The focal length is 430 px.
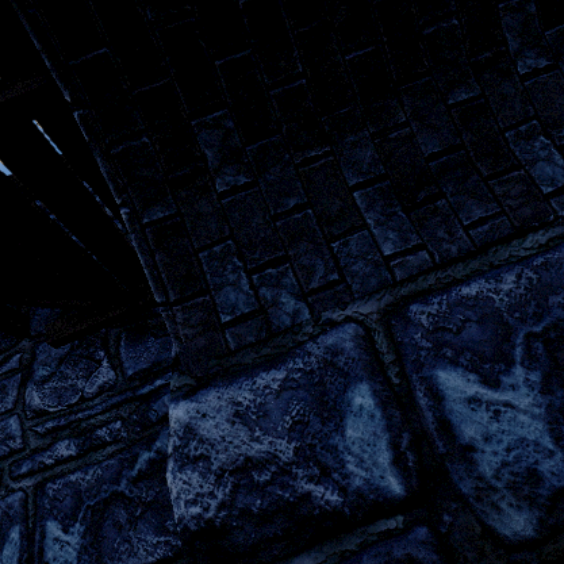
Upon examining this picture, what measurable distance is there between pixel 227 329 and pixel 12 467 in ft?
8.74

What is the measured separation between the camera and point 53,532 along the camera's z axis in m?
2.96

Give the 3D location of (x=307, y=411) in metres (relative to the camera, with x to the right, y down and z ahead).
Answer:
(0.09, 0.44, 1.47)

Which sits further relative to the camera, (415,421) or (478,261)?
(478,261)

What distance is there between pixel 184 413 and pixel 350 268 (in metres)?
0.82

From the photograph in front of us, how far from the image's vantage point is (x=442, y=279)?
1.62 metres

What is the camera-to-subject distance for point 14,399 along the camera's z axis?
137 inches

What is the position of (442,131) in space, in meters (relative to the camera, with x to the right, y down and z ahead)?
(0.67, -0.62, 1.80)

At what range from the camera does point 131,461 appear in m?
3.09

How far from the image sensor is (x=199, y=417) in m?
1.53

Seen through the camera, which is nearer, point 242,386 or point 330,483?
point 330,483

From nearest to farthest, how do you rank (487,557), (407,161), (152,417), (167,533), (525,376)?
1. (487,557)
2. (525,376)
3. (407,161)
4. (167,533)
5. (152,417)

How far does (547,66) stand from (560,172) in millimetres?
475

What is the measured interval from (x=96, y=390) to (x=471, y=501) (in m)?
2.93

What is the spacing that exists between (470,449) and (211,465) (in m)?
0.83

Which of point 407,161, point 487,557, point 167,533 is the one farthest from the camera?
point 167,533

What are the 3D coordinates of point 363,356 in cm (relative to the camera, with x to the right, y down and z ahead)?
(29, 26, 153)

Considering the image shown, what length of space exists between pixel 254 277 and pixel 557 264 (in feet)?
3.67

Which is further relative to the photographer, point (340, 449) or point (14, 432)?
point (14, 432)

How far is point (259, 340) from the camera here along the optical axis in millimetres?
1624

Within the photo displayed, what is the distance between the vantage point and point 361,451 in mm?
1390

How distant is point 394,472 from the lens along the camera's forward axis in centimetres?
135

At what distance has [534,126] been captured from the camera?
5.92 feet
